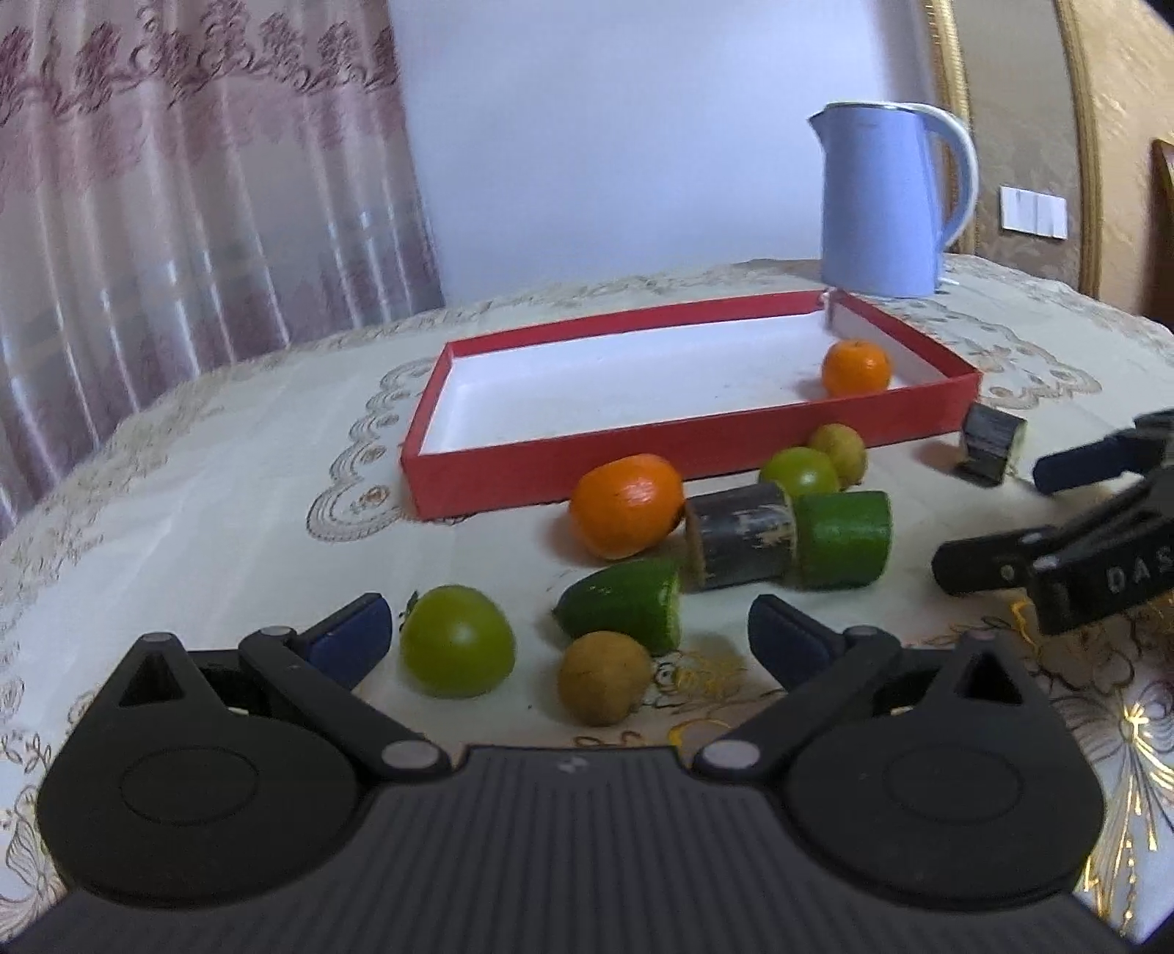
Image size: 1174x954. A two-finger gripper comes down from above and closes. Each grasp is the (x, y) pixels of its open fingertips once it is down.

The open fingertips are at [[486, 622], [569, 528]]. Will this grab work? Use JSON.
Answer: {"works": false, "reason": "finger_hits_object"}

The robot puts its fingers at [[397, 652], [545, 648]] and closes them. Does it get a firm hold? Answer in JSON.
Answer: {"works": true}

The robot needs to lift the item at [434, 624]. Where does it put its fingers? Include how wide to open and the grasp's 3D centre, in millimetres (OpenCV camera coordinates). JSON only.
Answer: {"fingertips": [[383, 689], [544, 630]], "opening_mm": 57, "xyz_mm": [-35, 63, 167]}

